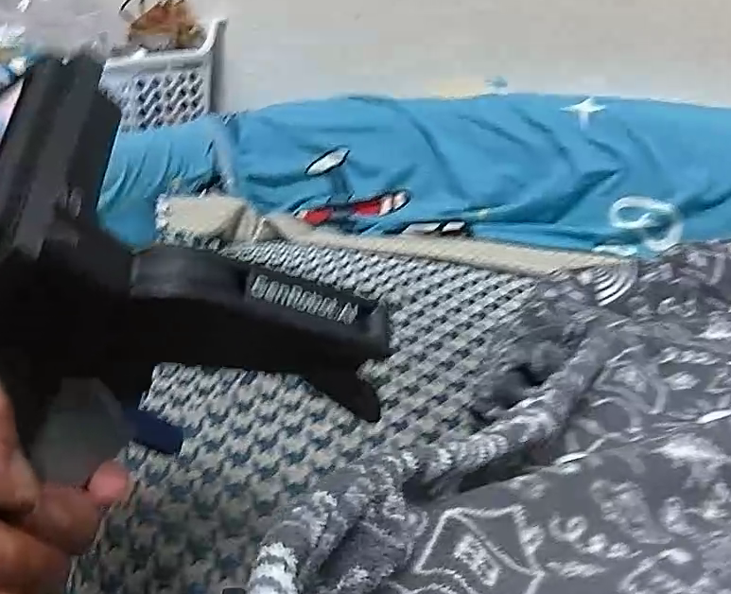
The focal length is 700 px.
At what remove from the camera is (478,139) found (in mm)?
749

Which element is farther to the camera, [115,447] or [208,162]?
[208,162]

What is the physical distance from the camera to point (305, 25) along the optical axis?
3.188ft

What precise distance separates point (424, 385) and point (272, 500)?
0.161 m

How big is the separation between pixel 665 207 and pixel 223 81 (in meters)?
0.744

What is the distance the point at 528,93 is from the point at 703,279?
1.372 feet

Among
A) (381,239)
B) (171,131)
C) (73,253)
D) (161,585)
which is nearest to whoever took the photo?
(73,253)

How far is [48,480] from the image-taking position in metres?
0.184

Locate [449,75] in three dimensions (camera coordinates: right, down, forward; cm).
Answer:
(11.0, -28.1, 85.6)

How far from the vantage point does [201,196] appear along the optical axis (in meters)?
0.911

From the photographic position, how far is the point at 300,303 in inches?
8.29

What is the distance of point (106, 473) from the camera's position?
8.00 inches

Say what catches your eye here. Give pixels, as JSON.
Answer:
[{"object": "grey doodle-print fleece pants", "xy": [665, 507]}]

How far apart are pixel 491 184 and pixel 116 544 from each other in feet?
1.787

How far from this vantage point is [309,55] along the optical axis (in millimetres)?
985

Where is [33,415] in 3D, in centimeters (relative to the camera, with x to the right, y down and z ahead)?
(-9.6, 3.2, 18.8)

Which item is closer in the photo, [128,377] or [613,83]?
[128,377]

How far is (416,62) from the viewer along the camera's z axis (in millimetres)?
880
